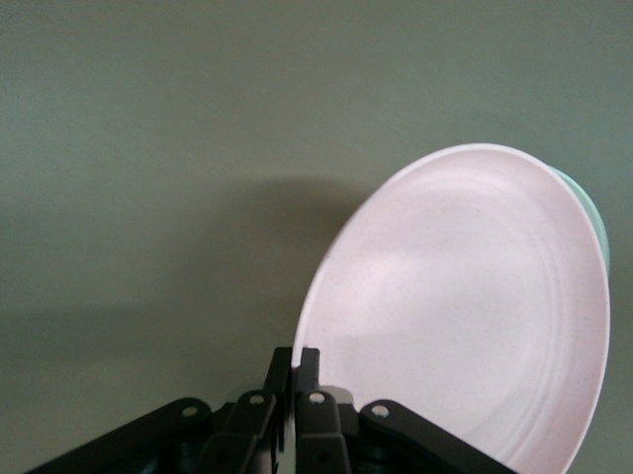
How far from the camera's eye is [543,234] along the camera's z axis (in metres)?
0.193

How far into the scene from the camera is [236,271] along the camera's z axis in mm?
289

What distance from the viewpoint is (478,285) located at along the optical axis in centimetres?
19.1

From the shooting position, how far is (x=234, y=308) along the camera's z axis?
29.3 centimetres

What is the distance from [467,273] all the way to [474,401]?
70mm

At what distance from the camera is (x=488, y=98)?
0.311 metres

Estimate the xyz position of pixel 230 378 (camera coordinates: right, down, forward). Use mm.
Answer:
(-70, 109, 302)

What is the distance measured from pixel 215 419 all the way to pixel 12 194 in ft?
0.758

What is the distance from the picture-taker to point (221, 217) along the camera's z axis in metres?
0.280

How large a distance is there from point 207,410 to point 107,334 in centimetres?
20.1

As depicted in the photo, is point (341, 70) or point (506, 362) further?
point (341, 70)

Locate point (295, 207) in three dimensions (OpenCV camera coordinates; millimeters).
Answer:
(-18, -25, 291)

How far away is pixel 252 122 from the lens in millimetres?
274

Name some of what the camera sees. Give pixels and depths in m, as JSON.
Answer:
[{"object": "pink plate", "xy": [466, 305], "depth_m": 0.190}]

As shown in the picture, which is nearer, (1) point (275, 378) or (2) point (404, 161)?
(1) point (275, 378)

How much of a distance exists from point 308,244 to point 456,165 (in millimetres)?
154

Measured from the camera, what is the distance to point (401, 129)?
299 mm

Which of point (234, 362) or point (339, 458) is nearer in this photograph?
point (339, 458)
